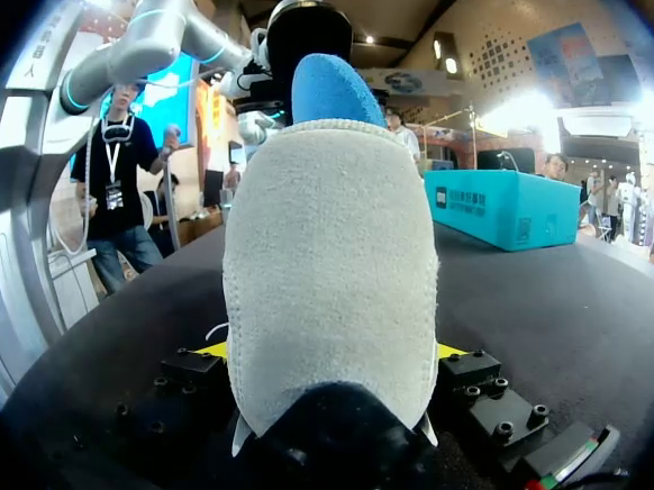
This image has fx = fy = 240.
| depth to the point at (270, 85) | 16 centimeters |
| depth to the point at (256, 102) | 17 centimeters |
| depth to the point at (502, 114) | 398 centimeters |
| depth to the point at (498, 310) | 18 centimeters |
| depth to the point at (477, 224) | 41 centimeters |
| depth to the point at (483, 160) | 460 centimeters |
